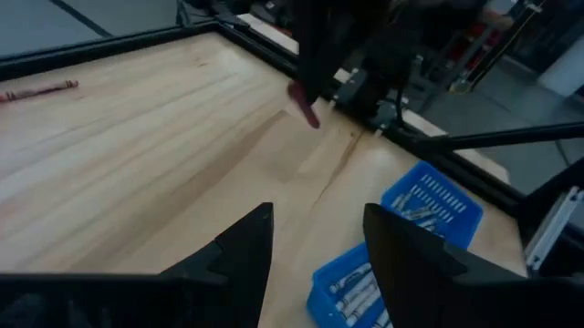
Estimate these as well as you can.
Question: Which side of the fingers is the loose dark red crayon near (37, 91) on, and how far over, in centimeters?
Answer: 32.3 left

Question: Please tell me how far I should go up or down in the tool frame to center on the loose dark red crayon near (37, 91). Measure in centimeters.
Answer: 2.0 up

